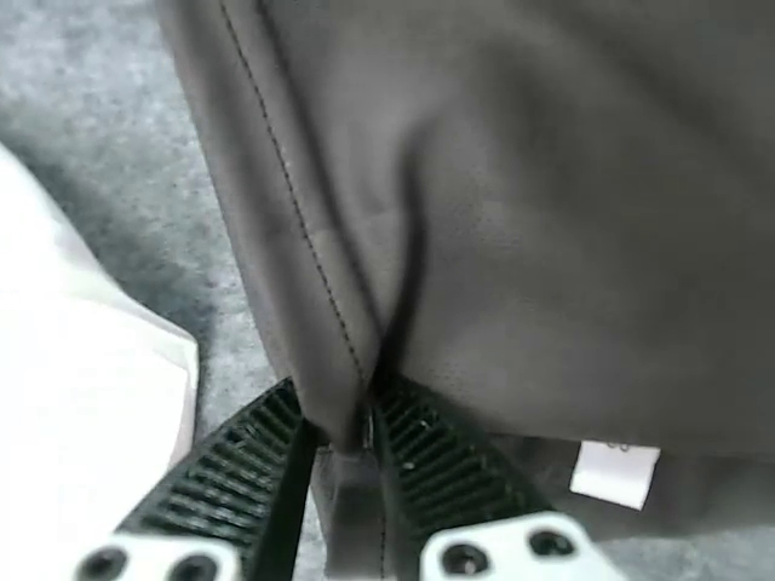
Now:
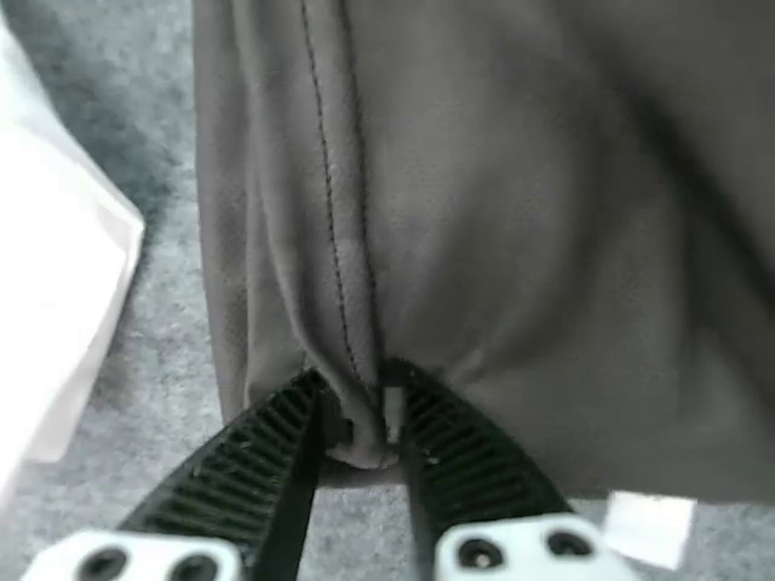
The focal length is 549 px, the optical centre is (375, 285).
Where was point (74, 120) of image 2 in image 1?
[126, 269]
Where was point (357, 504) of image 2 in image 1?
hidden
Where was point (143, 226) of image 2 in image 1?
[196, 344]
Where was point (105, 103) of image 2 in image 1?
[148, 250]
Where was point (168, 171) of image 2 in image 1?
[209, 292]
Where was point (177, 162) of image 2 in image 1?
[214, 284]
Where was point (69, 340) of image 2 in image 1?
[155, 457]
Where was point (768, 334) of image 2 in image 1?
out of view
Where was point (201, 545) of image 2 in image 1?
on the gripper
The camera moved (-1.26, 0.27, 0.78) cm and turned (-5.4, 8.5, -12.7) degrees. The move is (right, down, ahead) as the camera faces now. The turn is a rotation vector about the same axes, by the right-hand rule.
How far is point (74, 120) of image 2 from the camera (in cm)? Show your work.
Same point in image 1: (126, 269)
Lens distortion: small
Corrected for the turn = (126, 269) rotated by (5.4, -8.5, 12.7) degrees = (33, 144)
Parallax in x = 33 − 74 = -41 px
Pixels from centre = 33 − 375 = -342 px
Depth = (focal length × move right − pixels from centre × move ahead) / parallax = (549 × (-1.26) − (-342) × 0.78) / (-41) = (-691.74 − (-266.76)) / (-41) = -424.98 / (-41) = 10.4 cm
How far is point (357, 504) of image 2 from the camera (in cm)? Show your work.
Same point in image 1: hidden, so can't triangulate
Depth by eye ≈ 13.4 cm
